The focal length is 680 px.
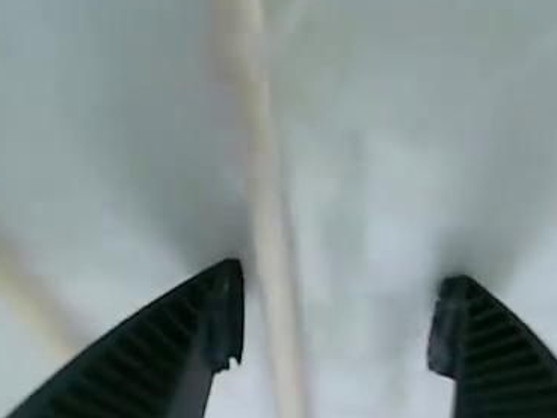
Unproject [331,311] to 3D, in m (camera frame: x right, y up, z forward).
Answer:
(0.011, -0.021, 0.139)

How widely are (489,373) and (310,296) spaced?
0.043 metres

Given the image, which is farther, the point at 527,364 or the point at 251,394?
the point at 251,394

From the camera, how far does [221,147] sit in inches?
4.66

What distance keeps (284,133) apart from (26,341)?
0.073 meters

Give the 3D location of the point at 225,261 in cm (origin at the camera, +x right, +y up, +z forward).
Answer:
(-1.0, -1.0, 12.9)

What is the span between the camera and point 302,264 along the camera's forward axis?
5.21 inches

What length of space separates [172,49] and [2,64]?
0.093 feet

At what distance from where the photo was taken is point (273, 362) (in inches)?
5.71

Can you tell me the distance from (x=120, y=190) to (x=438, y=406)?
84mm

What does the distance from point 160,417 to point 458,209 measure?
6.3 cm

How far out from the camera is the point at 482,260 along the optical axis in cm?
13.0

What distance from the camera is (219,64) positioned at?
0.361 feet

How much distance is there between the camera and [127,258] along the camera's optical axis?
13.2 cm

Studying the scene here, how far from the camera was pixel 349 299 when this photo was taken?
0.449ft

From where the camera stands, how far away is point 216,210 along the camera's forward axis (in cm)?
12.6

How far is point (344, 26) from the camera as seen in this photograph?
107mm

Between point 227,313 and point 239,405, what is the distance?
42mm

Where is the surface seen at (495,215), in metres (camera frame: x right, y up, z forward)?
(0.039, -0.001, 0.124)

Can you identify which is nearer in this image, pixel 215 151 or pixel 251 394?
pixel 215 151

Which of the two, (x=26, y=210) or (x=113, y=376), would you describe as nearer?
(x=113, y=376)
